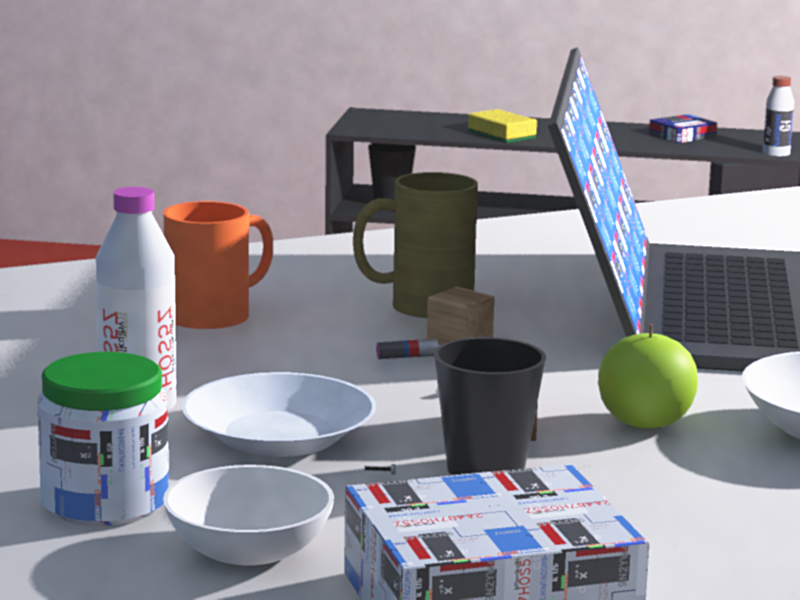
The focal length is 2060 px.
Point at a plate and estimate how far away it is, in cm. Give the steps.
Location: (279, 412)
Edge pixels: (185, 415), (373, 415)
Size in the image = 373 - 185 = 188 px
Physical size ~ 13.7 cm
Depth = focal length * physical size / size in the image = 2060 * 13.7 / 188 = 150.1 cm
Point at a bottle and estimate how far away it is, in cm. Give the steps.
Location: (137, 286)
Edge pixels: (97, 299), (174, 298)
Size in the image = sqrt((174 - 97)**2 + (299 - 298)**2) = 77 px
Physical size ~ 5.7 cm
Depth = focal length * physical size / size in the image = 2060 * 5.7 / 77 = 152.5 cm
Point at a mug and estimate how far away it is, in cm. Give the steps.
Location: (213, 262)
Edge pixels: (214, 201), (229, 326)
Size in the image = sqrt((229 - 214)**2 + (326 - 201)**2) = 126 px
Physical size ~ 11.5 cm
Depth = focal length * physical size / size in the image = 2060 * 11.5 / 126 = 188.0 cm
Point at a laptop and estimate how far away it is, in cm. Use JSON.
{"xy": [671, 280], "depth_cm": 187.8}
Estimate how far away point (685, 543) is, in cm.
135.6
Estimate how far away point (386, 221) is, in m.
3.51
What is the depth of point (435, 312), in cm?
172.4
